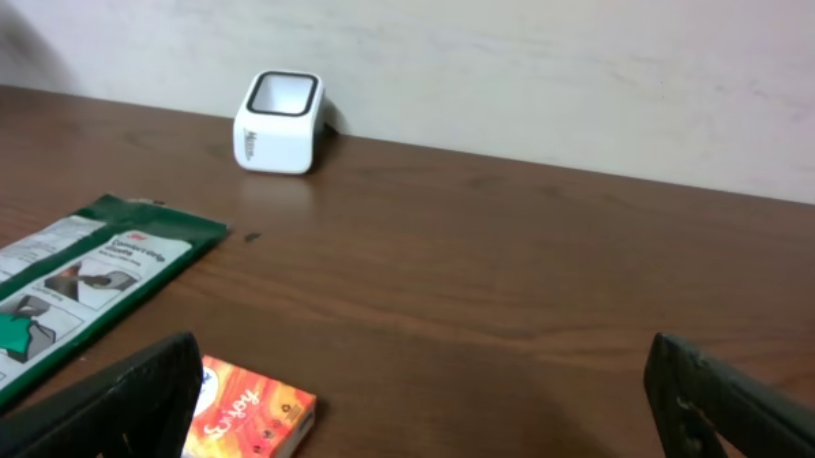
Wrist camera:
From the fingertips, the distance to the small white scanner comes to 438 millimeters.
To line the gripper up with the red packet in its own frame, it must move 113 millimeters down.
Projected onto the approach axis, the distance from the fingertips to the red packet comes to 87 millimeters.
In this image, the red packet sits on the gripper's left.
